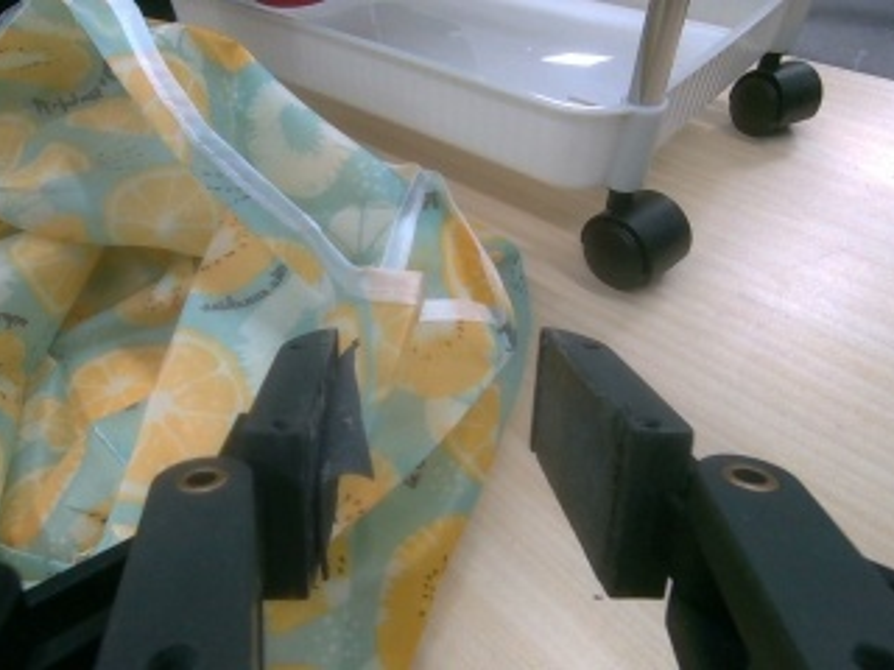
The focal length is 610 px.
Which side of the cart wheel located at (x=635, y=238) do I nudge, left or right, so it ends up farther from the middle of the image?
Left.
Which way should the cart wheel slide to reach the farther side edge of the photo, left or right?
Left.
